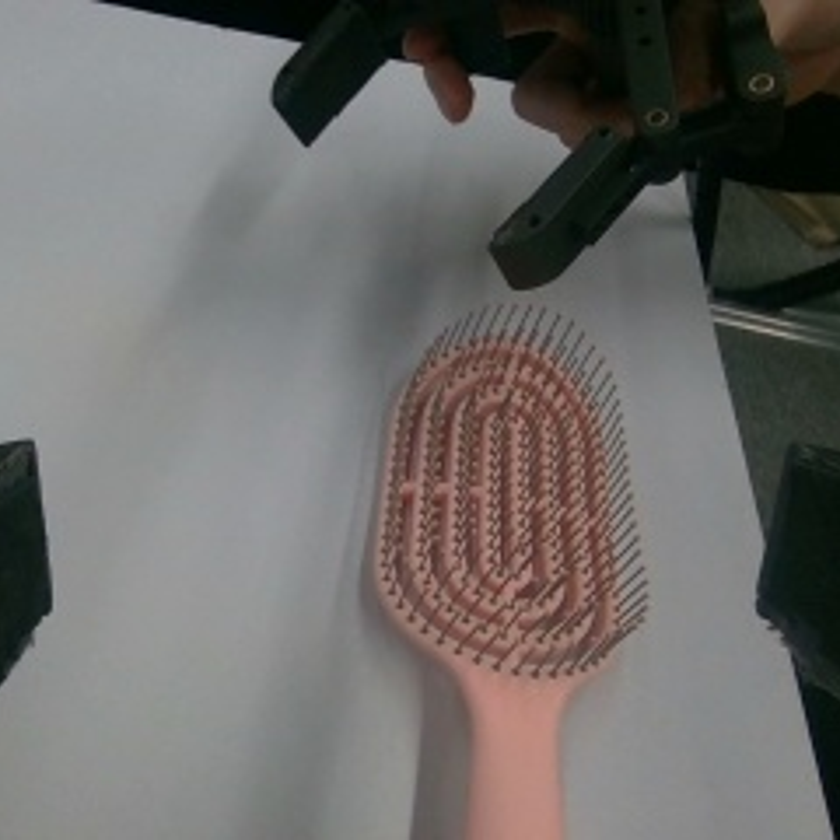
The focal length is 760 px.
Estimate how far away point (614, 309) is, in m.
0.299
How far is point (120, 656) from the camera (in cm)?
19.3
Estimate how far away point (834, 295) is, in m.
1.285
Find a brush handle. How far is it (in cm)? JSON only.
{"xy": [512, 708], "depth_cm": 17.4}
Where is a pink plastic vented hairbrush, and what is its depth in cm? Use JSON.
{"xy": [509, 554], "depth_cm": 20.8}
